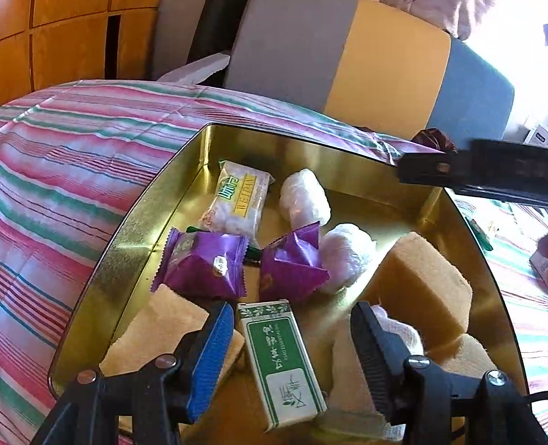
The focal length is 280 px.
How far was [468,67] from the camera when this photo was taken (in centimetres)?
75.2

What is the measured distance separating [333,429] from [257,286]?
114mm

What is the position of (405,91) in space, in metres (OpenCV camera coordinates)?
(0.459, -0.473, 0.836)

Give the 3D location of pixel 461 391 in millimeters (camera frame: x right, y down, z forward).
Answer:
(57, 51, 59)

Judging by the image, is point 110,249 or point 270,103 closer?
point 110,249

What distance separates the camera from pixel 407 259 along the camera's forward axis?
164 millimetres

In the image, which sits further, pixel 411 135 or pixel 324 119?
pixel 411 135

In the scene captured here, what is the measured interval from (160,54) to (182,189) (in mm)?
1276

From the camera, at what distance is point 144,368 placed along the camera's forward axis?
0.072 meters

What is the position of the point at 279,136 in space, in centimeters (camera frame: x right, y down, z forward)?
(0.4, -8.9, 28.0)

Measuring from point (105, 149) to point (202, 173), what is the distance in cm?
14.3

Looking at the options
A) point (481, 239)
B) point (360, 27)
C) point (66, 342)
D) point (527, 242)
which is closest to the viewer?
point (66, 342)

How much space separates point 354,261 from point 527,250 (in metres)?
0.446

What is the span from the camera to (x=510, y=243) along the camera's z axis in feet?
1.144

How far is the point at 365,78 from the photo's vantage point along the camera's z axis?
0.843 metres

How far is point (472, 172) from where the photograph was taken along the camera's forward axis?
97 mm

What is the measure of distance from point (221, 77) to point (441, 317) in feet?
3.362

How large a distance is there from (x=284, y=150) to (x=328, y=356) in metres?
0.204

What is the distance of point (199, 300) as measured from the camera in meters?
0.177

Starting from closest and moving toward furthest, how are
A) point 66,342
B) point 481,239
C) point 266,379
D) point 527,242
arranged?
point 66,342
point 266,379
point 481,239
point 527,242

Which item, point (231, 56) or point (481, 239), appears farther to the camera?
point (231, 56)

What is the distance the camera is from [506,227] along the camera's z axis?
15.11 inches

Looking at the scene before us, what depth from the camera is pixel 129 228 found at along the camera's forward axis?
16.0 centimetres
